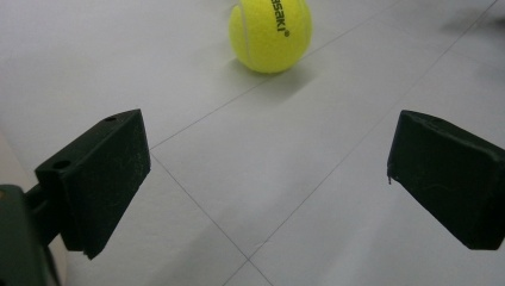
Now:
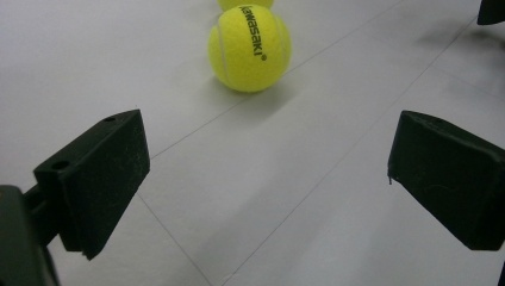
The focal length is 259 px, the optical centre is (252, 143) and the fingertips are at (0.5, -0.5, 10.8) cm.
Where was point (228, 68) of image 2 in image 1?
[250, 45]
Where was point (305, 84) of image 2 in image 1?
[325, 65]
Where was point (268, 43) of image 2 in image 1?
[291, 19]
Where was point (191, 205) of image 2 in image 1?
[217, 178]
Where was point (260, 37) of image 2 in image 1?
[283, 13]
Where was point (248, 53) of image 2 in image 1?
[271, 28]
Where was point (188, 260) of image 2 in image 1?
[218, 229]
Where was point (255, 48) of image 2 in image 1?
[278, 23]
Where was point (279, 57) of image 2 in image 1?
[301, 34]
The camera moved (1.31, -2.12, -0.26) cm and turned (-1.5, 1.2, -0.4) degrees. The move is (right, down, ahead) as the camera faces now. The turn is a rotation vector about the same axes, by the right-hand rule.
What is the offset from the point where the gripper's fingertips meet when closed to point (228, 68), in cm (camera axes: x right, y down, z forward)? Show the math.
Match in image 1: (250, 45)
Lens distortion: small
With the camera's turn undone = (250, 45) rotated by (1.5, -1.2, 0.4) degrees = (245, 37)
Disparity in y = 37 − 68 = -31 px
Pixels from centre = 37 − 143 = -106 px
Depth = (focal length × move down − pixels from centre × move ahead) / disparity = (259 × (-2.12) − (-106) × (-0.26)) / (-31) = (-549.08 − 27.56) / (-31) = -576.64 / (-31) = 18.6 cm
Right of the camera = (x − centre x) × depth / focal length = (228 − 252) × 18.6 / 259 = -1.7 cm
Down from the camera = (y − centre y) × depth / focal length = (68 − 143) × 18.6 / 259 = -5.4 cm
Offset = (right, down, depth) − fingertips = (-1.7, -5.4, 18.6) − (0.5, -0.5, 10.8) = (-2.2, -4.9, 7.8) cm
Between the fingers? no
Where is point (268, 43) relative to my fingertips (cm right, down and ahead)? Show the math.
Match in image 1: (291, 19)
Lens distortion: small
With the camera's turn undone = (291, 19) rotated by (1.5, -1.2, 0.4) degrees = (287, 11)
Disparity in y = 11 − 43 = -32 px
Pixels from centre = 11 − 143 = -132 px
Depth = (focal length × move down − pixels from centre × move ahead) / disparity = (259 × (-2.12) − (-132) × (-0.26)) / (-32) = (-549.08 − 34.32) / (-32) = -583.4 / (-32) = 18.2 cm
Right of the camera = (x − centre x) × depth / focal length = (268 − 252) × 18.2 / 259 = 1.1 cm
Down from the camera = (y − centre y) × depth / focal length = (43 − 143) × 18.2 / 259 = -7.0 cm
Offset = (right, down, depth) − fingertips = (1.1, -7.0, 18.2) − (0.5, -0.5, 10.8) = (0.6, -6.5, 7.4) cm
Between the fingers? no
